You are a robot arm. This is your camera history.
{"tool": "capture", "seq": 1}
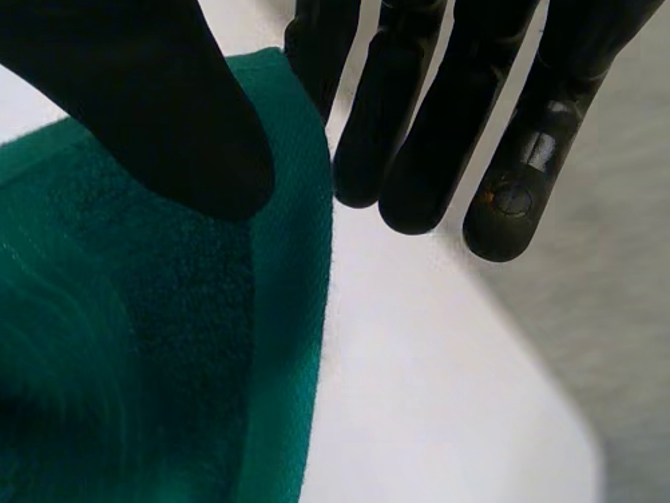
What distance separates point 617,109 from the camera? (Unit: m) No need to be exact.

0.57

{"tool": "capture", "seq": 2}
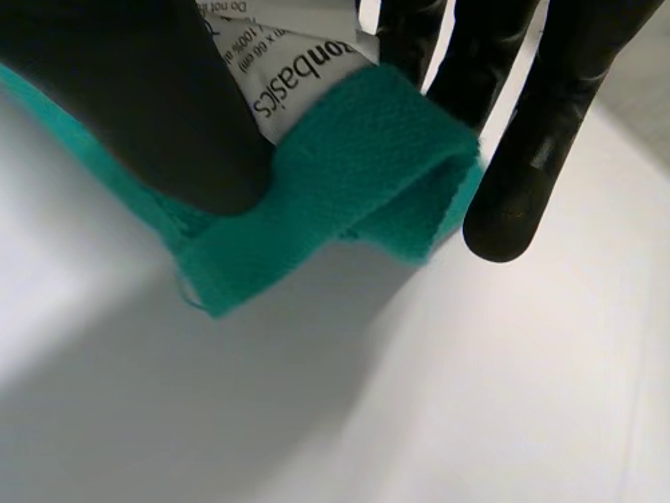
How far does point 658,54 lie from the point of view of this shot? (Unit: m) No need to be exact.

0.56

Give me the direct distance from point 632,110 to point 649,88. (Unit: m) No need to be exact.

0.03

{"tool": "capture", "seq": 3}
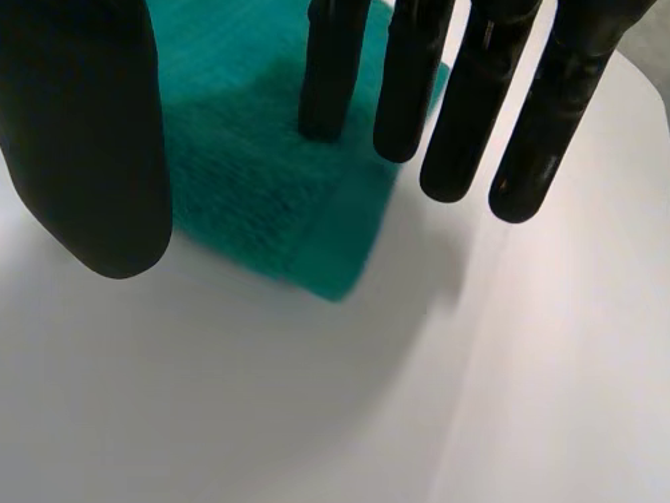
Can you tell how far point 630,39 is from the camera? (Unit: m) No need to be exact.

0.56

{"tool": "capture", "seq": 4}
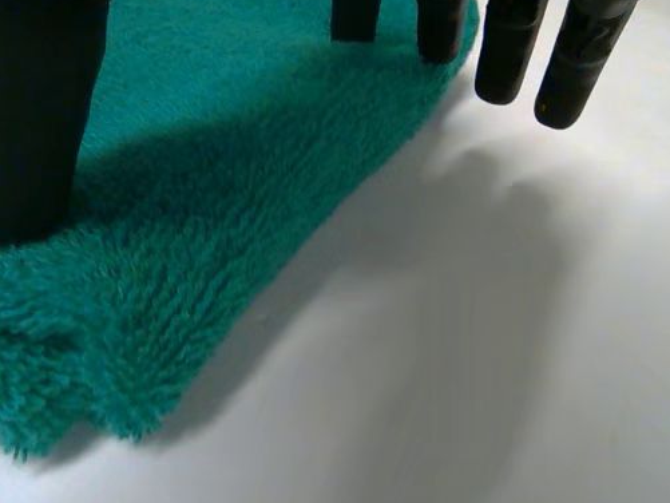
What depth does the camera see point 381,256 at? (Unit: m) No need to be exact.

0.22

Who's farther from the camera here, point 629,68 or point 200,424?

point 629,68

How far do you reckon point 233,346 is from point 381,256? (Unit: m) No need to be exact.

0.07

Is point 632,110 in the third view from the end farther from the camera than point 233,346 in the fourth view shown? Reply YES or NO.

YES

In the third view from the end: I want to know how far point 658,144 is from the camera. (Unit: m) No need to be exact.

0.60

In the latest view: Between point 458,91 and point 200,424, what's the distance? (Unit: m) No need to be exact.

0.22

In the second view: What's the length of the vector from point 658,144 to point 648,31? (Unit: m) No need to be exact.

0.13

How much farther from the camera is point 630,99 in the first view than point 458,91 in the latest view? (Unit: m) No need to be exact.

0.27

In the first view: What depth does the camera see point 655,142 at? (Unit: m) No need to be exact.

0.56

